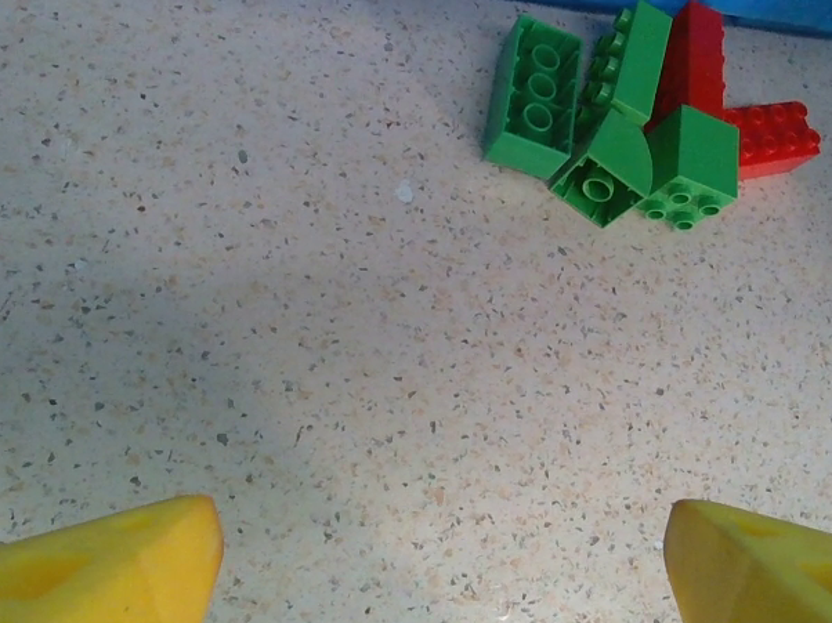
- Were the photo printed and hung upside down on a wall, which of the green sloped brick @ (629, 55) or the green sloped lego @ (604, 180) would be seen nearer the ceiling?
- The green sloped lego
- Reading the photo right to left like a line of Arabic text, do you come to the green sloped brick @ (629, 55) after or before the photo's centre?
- Before
